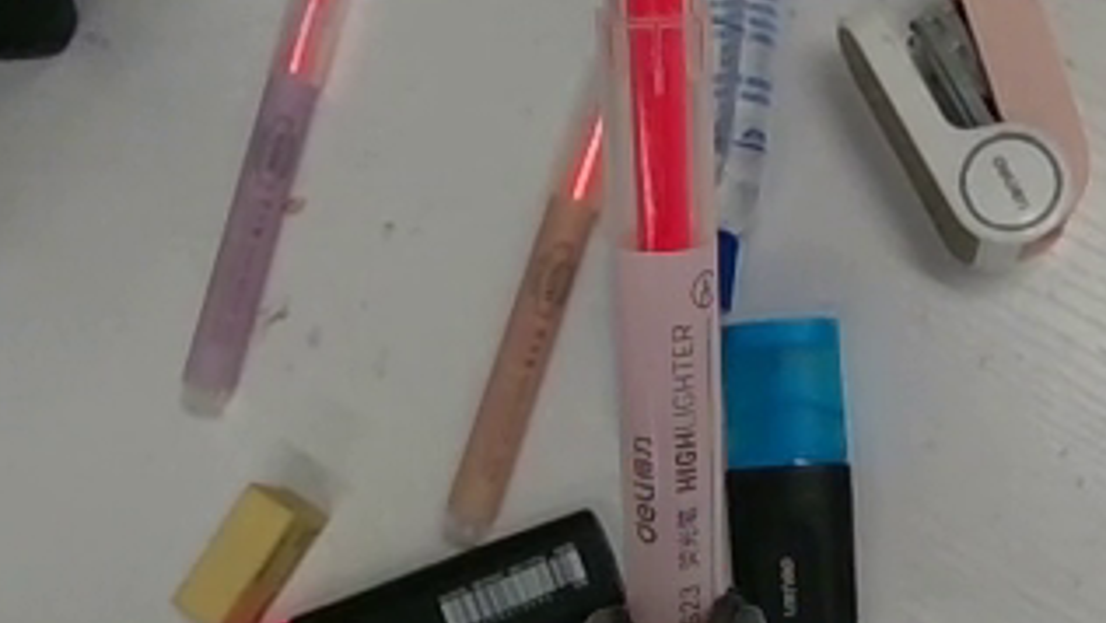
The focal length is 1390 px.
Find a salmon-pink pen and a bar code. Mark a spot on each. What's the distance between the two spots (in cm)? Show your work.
Salmon-pink pen: pixel (652, 12), depth ≈ 11.3 cm
Bar code: pixel (505, 593), depth ≈ 30.2 cm
Gap in the image plane ≈ 7.8 cm
Depth gap = 30.2 - 11.3 = 18.9 cm
Straight-line distance = √(gap in the image plane² + depth gap²) = √(7.8² + 18.9²) = 20.4 cm
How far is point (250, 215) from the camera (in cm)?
32.3
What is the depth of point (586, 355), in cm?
31.8
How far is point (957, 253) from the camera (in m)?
0.307
